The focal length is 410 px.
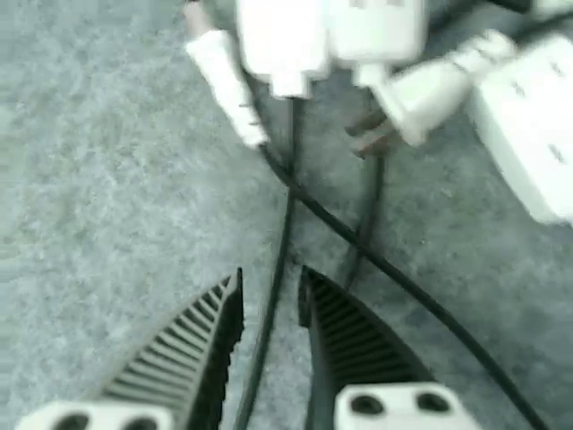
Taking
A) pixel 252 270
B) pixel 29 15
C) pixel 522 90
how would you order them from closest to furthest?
pixel 522 90 < pixel 252 270 < pixel 29 15

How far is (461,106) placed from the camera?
12.5 centimetres

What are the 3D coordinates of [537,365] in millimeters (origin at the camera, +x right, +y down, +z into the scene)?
(79, 47, 123)

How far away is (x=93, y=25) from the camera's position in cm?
15.3

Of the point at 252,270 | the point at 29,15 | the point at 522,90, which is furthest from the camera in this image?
the point at 29,15

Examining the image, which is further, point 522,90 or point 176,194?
point 176,194

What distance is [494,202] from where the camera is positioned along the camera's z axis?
0.126 m

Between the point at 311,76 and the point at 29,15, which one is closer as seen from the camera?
the point at 311,76

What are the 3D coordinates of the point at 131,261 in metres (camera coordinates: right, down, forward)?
(-0.052, 0.018, 0.146)

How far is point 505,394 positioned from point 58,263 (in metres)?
0.156

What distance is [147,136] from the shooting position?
146 millimetres

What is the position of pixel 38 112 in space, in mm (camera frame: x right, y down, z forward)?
(-91, -37, 156)

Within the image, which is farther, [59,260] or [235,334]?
[59,260]

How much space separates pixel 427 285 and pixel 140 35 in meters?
0.132

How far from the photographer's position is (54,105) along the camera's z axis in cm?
15.5

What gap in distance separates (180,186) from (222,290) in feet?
0.156

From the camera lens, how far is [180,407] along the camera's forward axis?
0.245 ft

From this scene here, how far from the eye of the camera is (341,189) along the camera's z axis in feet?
0.435

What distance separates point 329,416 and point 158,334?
0.042m

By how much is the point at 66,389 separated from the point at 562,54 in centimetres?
19.2

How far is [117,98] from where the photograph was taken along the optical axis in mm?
150

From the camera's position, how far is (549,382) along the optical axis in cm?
12.3

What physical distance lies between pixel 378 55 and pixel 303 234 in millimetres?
58
